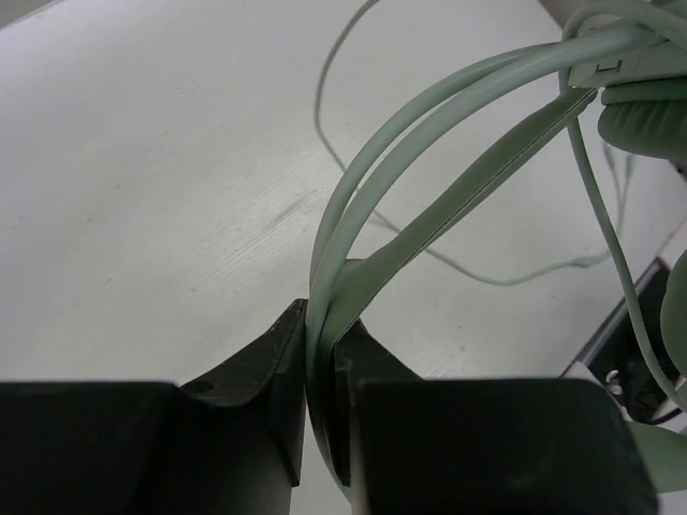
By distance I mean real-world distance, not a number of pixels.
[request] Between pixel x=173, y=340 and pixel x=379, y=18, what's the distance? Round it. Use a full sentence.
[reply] As the crow flies, pixel x=173, y=340 to pixel x=379, y=18 is 18 inches.
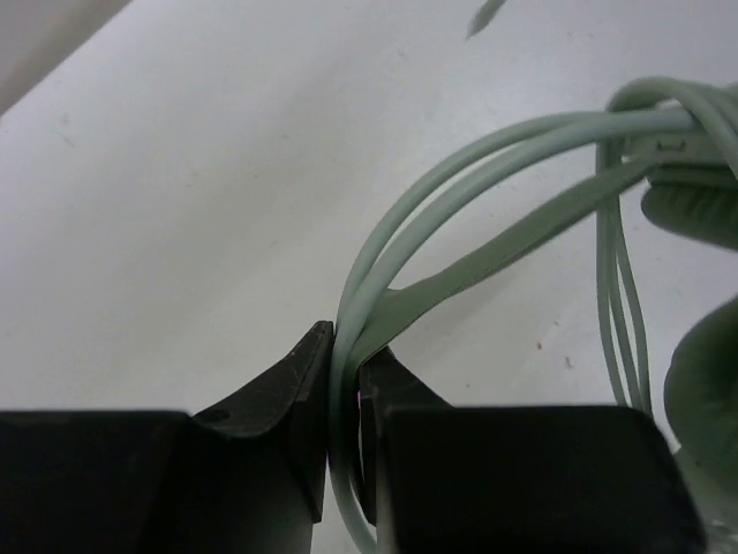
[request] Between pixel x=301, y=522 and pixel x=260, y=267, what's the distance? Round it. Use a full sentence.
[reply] As the crow flies, pixel x=301, y=522 to pixel x=260, y=267 is 14 inches.
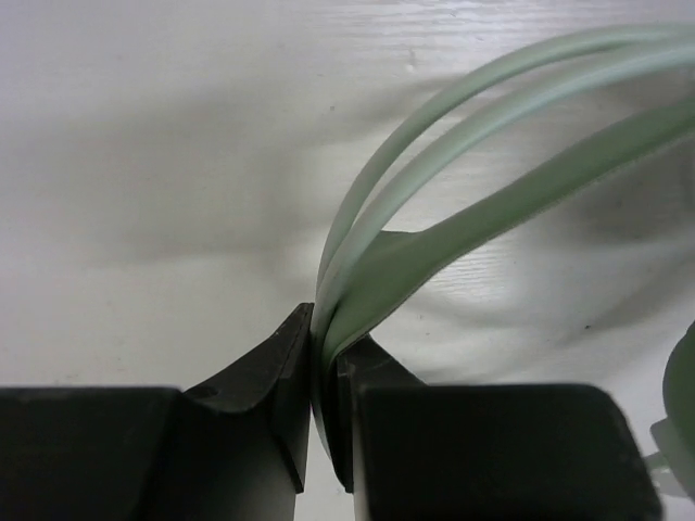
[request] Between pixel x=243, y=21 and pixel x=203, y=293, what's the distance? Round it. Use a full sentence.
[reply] As the crow flies, pixel x=243, y=21 to pixel x=203, y=293 is 4 inches.
